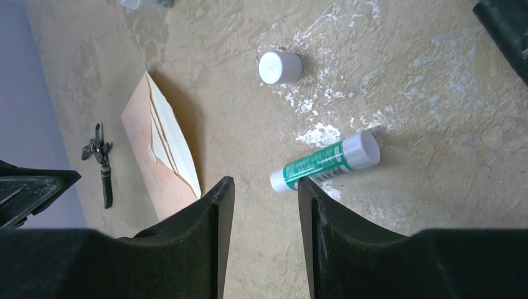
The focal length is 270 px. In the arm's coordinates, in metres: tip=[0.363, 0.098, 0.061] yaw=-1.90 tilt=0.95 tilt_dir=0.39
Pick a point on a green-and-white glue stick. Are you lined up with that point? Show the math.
Green-and-white glue stick: pixel (350, 155)
Going straight down, the gripper lands at: (317, 182)
Gap right in the image ~ 0.034 m
Gap up in the image ~ 0.025 m
Image right, in the arm's axes = (cos(yaw), sin(yaw)) = (cos(-1.90), sin(-1.90)) = (-0.323, -0.946)
Image up, in the arm's axes = (-sin(yaw), cos(yaw)) = (0.946, -0.323)
Move = gap right * image right + gap up * image up = 0.034 * (-0.323, -0.946) + 0.025 * (0.946, -0.323) = (0.013, -0.040) m
Target = tip + move = (0.363, 0.098) + (0.013, -0.040) = (0.376, 0.058) m
Distance to move = sqrt(0.013**2 + (-0.040)**2) = 0.042 m
Lined up (within 0.02 m)? 0.042 >= 0.02, so no
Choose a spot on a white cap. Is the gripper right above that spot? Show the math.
White cap: pixel (279, 63)
Going straight down, the gripper lands at: (317, 182)
Gap right in the image ~ -0.010 m
Gap up in the image ~ 0.076 m
Image right, in the arm's axes = (cos(yaw), sin(yaw)) = (cos(-1.90), sin(-1.90)) = (-0.323, -0.946)
Image up, in the arm's axes = (-sin(yaw), cos(yaw)) = (0.946, -0.323)
Move = gap right * image right + gap up * image up = -0.010 * (-0.323, -0.946) + 0.076 * (0.946, -0.323) = (0.075, -0.015) m
Target = tip + move = (0.363, 0.098) + (0.075, -0.015) = (0.438, 0.083) m
Distance to move = sqrt(0.075**2 + (-0.015)**2) = 0.076 m
Lined up (within 0.02 m)? 0.076 >= 0.02, so no
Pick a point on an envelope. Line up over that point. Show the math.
Envelope: pixel (160, 147)
Going straight down, the gripper lands at: (317, 182)
Gap right in the image ~ -0.215 m
Gap up in the image ~ 0.006 m
Image right, in the arm's axes = (cos(yaw), sin(yaw)) = (cos(-1.90), sin(-1.90)) = (-0.323, -0.946)
Image up, in the arm's axes = (-sin(yaw), cos(yaw)) = (0.946, -0.323)
Move = gap right * image right + gap up * image up = -0.215 * (-0.323, -0.946) + 0.006 * (0.946, -0.323) = (0.075, 0.201) m
Target = tip + move = (0.363, 0.098) + (0.075, 0.201) = (0.438, 0.299) m
Distance to move = sqrt(0.075**2 + 0.201**2) = 0.215 m
Already lined up (within 0.02 m)? 0.215 >= 0.02, so no
